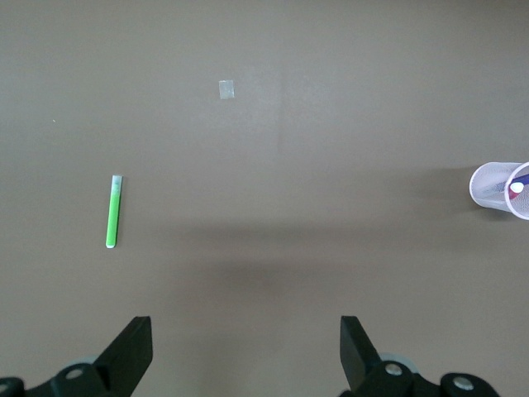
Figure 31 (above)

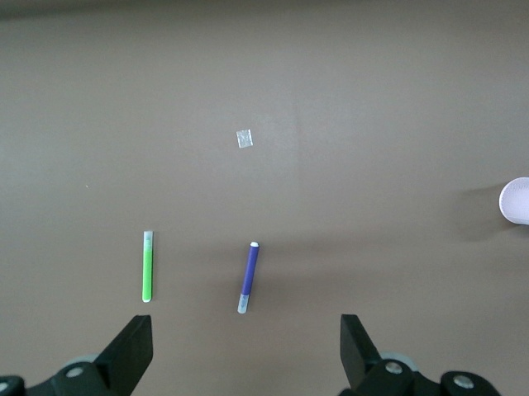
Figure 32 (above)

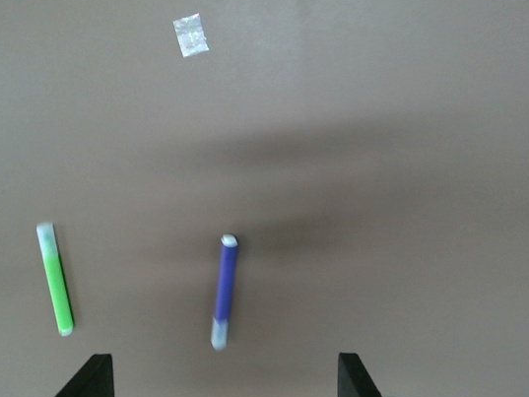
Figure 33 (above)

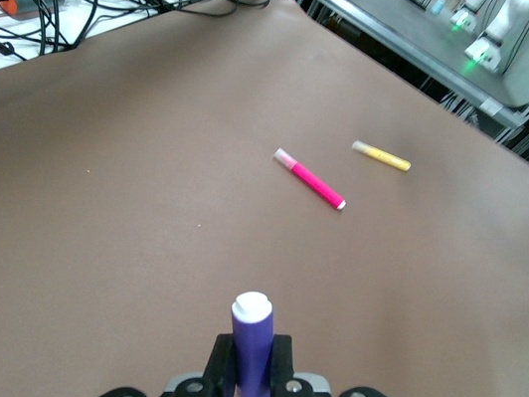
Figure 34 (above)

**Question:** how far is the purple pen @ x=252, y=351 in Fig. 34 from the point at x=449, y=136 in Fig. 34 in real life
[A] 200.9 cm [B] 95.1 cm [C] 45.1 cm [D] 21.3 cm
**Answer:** [B]

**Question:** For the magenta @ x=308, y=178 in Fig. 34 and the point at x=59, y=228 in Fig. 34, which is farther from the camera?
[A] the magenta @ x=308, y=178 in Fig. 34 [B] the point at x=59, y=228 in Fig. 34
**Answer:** [A]

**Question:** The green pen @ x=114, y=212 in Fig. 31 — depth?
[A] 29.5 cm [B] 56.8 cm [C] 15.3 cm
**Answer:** [B]

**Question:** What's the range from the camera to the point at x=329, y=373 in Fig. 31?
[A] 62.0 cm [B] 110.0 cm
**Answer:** [A]

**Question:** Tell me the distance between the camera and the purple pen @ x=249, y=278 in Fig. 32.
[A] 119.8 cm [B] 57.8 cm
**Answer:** [B]

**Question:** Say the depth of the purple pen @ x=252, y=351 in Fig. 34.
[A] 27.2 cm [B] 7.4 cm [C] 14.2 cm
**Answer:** [C]

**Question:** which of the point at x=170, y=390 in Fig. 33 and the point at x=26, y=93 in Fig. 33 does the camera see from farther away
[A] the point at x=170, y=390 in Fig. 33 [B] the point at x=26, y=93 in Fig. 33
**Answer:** [A]

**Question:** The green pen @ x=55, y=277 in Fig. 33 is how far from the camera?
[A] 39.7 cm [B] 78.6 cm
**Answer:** [A]

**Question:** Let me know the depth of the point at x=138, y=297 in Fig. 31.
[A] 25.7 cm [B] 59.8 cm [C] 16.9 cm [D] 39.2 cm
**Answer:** [B]

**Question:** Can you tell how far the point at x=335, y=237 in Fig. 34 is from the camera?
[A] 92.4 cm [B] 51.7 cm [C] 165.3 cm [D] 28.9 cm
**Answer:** [B]

